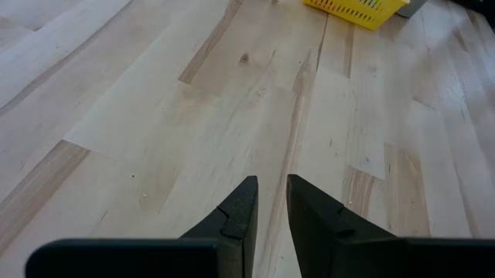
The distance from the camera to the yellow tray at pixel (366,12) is 371 millimetres.
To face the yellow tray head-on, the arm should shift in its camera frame up.
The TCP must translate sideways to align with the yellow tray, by 164 millimetres to the right.
